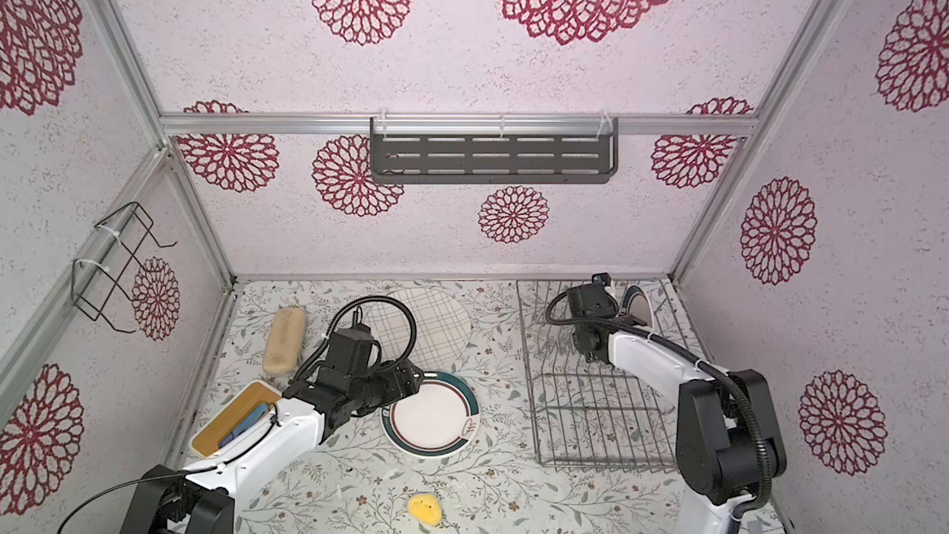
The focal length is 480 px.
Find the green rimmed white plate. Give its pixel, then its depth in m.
(425, 439), 0.936 m
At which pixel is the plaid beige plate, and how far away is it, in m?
(443, 329), 1.123 m
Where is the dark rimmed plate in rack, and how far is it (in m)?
(635, 297), 1.048 m
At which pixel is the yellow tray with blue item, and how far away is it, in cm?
(255, 395), 95.1 cm
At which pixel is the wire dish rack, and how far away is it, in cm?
(586, 414), 97.8 cm
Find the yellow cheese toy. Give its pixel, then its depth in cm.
(425, 506), 84.4 cm
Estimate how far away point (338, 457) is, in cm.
93.1
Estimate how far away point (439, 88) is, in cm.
90.3
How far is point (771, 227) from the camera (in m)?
0.955
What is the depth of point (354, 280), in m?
1.235
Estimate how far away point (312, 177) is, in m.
1.053
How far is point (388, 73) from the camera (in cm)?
88.3
